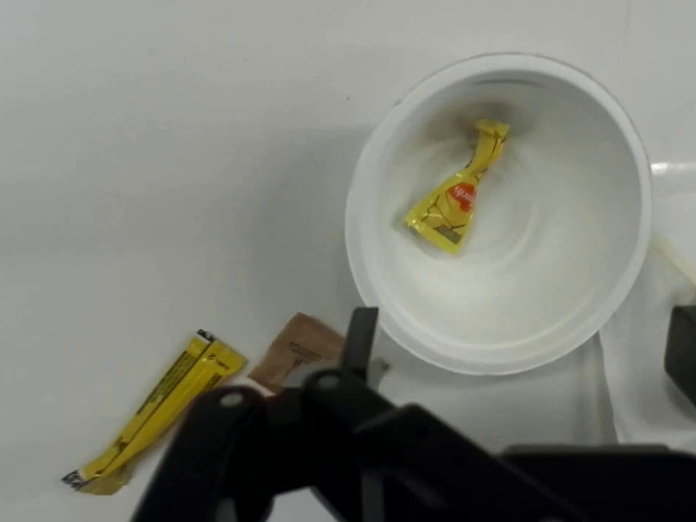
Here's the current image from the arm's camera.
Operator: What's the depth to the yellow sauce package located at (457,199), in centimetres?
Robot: 29.7 centimetres
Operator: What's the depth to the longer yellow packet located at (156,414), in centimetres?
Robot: 29.2 centimetres
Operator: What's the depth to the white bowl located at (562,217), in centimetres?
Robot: 31.3 centimetres
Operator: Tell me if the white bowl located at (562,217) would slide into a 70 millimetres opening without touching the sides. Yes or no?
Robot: no
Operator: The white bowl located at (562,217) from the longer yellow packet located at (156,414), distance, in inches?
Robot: 9.8 inches
